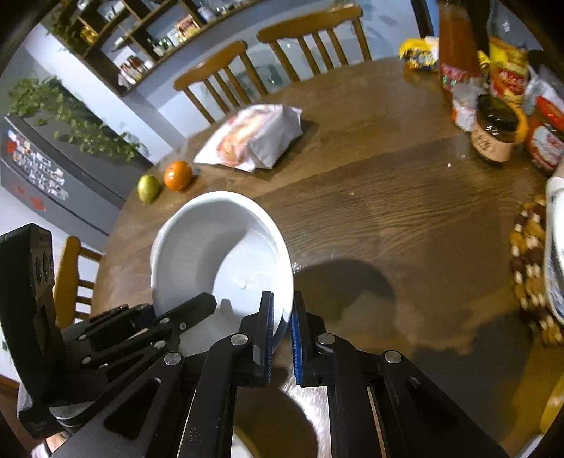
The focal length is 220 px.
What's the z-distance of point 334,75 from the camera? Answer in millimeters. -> 368 mm
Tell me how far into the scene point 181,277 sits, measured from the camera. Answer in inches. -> 6.4 in
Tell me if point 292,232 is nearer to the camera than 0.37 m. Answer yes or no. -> Yes
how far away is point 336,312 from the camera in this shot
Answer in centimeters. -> 18.4 cm
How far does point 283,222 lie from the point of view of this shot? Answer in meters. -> 0.255 m
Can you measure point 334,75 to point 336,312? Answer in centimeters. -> 47.7 cm
